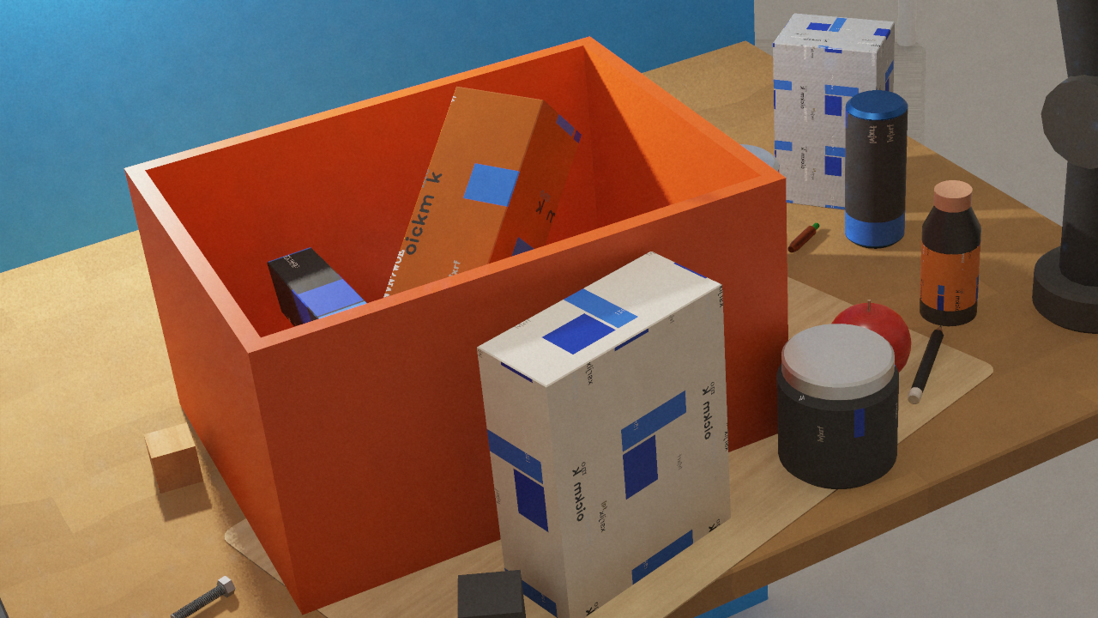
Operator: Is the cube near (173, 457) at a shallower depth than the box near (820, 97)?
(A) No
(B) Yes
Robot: B
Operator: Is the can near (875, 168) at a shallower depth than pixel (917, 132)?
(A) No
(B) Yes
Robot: B
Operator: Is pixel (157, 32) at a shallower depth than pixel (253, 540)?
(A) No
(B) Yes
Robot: A
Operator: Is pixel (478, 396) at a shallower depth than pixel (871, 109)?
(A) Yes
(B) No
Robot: A
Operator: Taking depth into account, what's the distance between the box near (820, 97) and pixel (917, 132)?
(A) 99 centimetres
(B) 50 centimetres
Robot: A
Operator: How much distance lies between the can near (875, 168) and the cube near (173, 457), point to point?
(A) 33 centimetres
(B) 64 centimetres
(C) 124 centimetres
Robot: B
